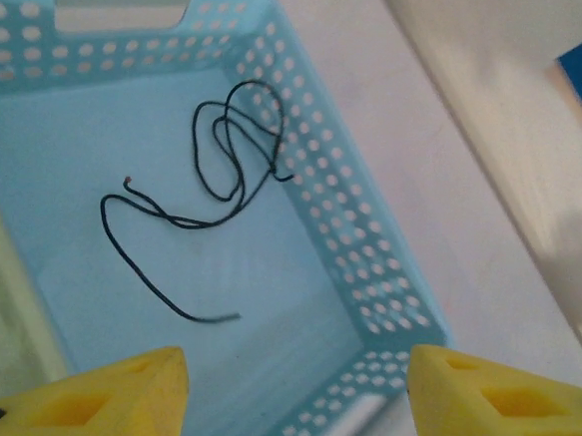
The front-to-back separation from the spot at (59, 71) back to the blue basket at (350, 230) is 5.5 cm.
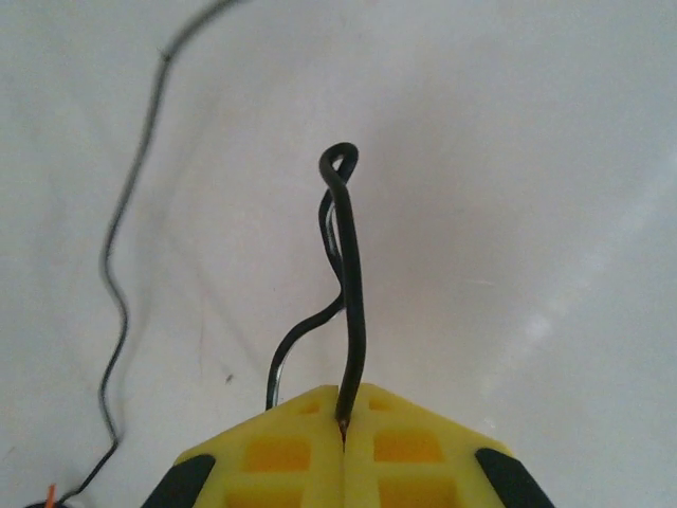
The front-to-back separation from the spot at (473, 440) back to the spot at (58, 75) is 4.5 cm.
